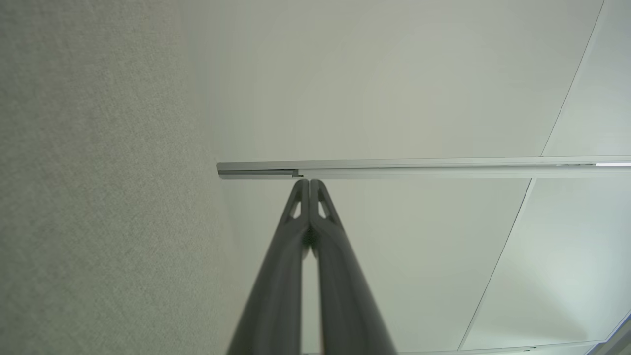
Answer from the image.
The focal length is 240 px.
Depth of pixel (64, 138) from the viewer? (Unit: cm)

14.8 cm.

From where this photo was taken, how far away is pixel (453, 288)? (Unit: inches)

35.1 in.

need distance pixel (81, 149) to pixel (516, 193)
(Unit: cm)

97.1 cm.

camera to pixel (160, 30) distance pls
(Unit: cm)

26.1 cm.

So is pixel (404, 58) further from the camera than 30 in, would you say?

No.

